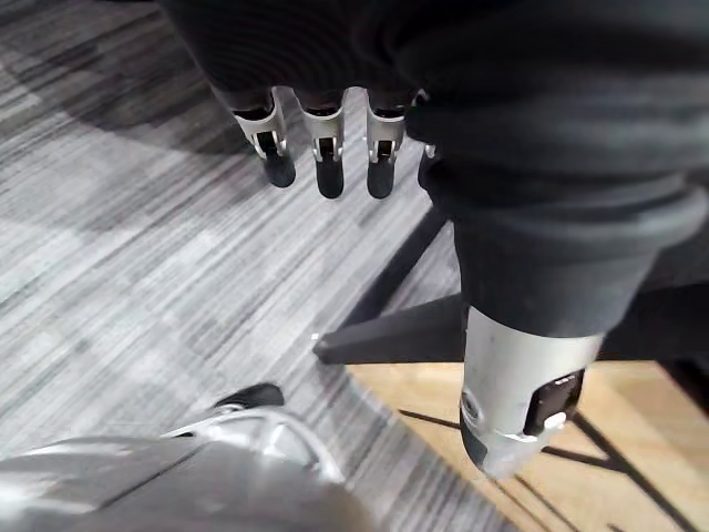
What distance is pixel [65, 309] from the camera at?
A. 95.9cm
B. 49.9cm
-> B. 49.9cm
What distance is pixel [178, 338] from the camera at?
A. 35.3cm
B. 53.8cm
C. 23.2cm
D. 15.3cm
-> B. 53.8cm
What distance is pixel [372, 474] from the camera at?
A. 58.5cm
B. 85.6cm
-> A. 58.5cm
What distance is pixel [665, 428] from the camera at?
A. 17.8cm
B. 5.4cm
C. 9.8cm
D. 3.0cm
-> A. 17.8cm
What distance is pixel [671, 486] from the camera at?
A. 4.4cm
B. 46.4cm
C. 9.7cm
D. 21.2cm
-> D. 21.2cm
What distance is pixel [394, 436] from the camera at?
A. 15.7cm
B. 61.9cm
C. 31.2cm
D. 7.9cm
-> B. 61.9cm
